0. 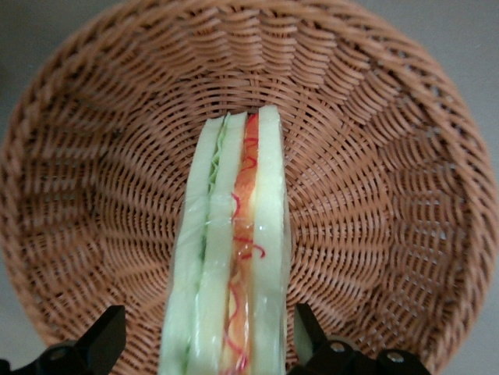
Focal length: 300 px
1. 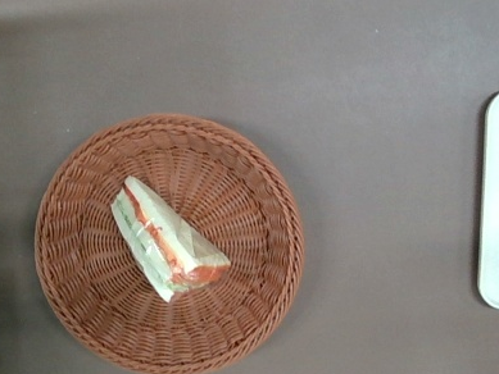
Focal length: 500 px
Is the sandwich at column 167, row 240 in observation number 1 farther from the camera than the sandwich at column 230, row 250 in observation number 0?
yes
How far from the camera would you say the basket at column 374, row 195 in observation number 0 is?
roughly 20.4 cm
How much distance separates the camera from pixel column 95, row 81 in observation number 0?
roughly 17.1 cm
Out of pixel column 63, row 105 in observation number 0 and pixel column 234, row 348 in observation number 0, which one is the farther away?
pixel column 63, row 105 in observation number 0
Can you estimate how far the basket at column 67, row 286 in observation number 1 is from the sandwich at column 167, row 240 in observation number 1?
roughly 15.5 cm
